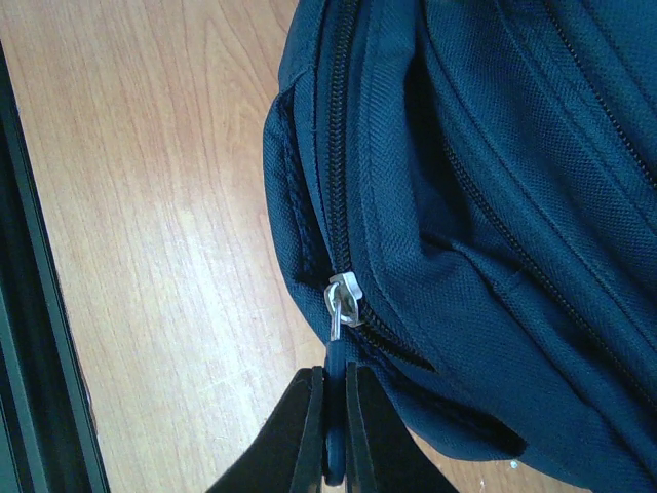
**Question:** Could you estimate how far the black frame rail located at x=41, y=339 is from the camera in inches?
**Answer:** 9.0 inches.

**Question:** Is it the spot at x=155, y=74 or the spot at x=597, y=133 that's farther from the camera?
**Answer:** The spot at x=155, y=74.

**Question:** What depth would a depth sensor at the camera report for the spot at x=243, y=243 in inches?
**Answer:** 8.2 inches.

